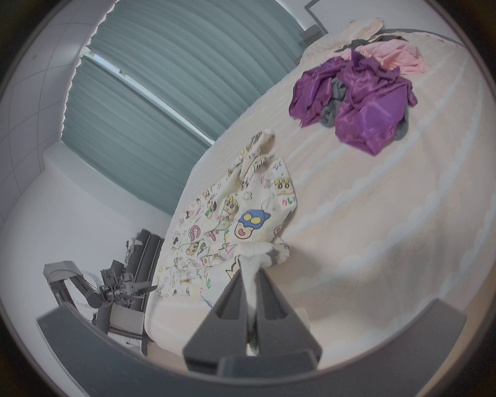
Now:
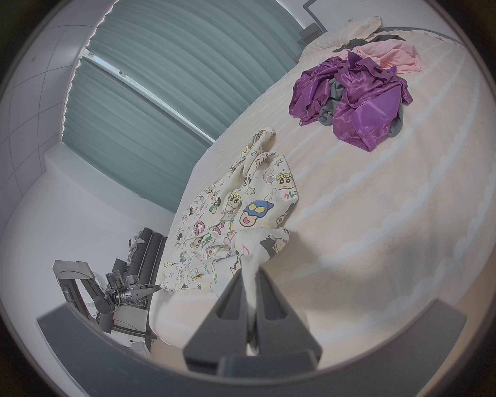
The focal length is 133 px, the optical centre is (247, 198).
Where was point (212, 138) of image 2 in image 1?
[211, 140]
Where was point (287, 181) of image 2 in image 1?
[286, 186]
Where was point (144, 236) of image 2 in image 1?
[142, 237]
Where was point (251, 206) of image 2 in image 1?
[246, 216]
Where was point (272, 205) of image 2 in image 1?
[269, 215]
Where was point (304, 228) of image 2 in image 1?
[303, 239]
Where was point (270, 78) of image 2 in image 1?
[271, 80]
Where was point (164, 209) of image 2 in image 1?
[162, 211]
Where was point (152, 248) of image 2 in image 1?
[149, 250]
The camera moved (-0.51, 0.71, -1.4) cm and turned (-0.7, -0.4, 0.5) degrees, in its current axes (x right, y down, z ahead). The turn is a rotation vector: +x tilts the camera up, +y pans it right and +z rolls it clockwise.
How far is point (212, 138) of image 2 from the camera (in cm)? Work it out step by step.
In image 1: (211, 140)
Lens distortion: small
Corrected for the turn = (211, 140) rotated by (0.7, 0.4, -0.5) degrees = (211, 138)
Disparity in x = 211 - 212 = -1 px, too small to triangulate
Estimated depth ≈ 155.0 cm
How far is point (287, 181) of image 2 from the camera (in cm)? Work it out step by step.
In image 1: (286, 186)
Lens distortion: small
Corrected for the turn = (286, 186) rotated by (0.7, 0.4, -0.5) degrees = (287, 184)
Disparity in y = 184 - 181 = 3 px, too small to triangulate
Estimated depth ≈ 23.4 cm
